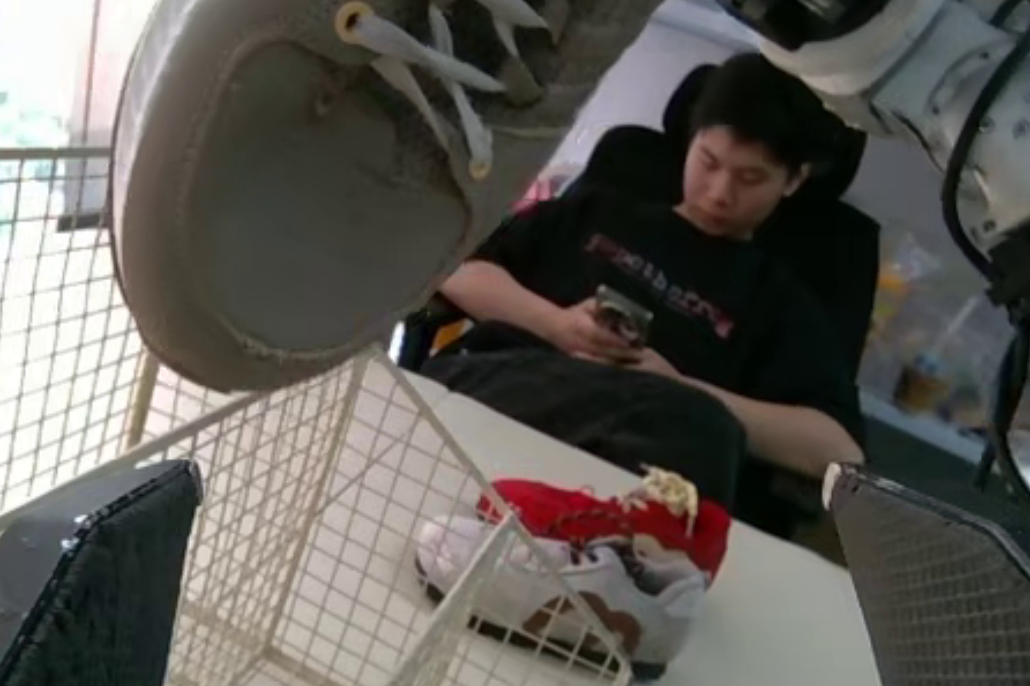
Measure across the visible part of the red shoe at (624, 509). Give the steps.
Actual size ≈ 15.4 cm
Edges: (502, 480), (729, 535)
Size in pixels = √((729 − 502)² + (535 − 480)²) = 234 px
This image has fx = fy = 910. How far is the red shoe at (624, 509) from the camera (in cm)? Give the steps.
Depth = focal length × actual size / size in pixels = 910 × 15.4 / 234 = 59.9 cm
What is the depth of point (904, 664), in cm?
8.6
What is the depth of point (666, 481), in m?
0.593
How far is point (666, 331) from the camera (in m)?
1.244
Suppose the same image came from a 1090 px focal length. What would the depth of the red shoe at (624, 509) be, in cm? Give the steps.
Depth = focal length × actual size / size in pixels = 1090 × 15.4 / 234 = 71.7 cm
